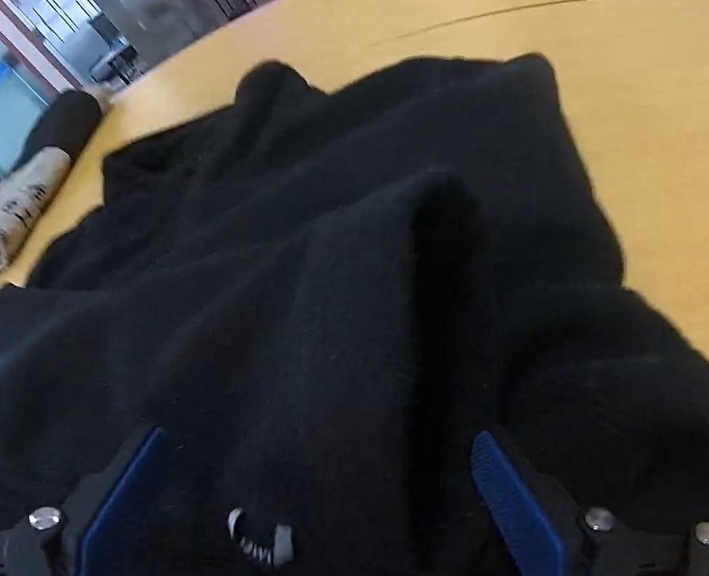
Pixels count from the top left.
Say how far the surface at x=17, y=142 is from the surface at x=569, y=478.
1) 149.6 centimeters
2) 43.2 centimeters
3) 278.5 centimeters
4) 80.4 centimeters
3)

The surface at x=539, y=353 and the surface at x=32, y=47: distance?
1) 58.3 centimeters
2) 247.4 centimeters
3) 94.4 centimeters
4) 152.8 centimeters
2)

please estimate depth for the surface at x=318, y=568
1) 10.3 centimeters
2) 5.0 centimeters
3) 21.3 centimeters
1)

Which is the more faraway one, the surface at x=539, y=353 or the surface at x=32, y=47?
1) the surface at x=539, y=353
2) the surface at x=32, y=47
2)

Calculate the distance from the surface at x=96, y=508 to the surface at x=593, y=157.
1) 116.7 centimeters
2) 27.6 centimeters
3) 56.7 centimeters
2)

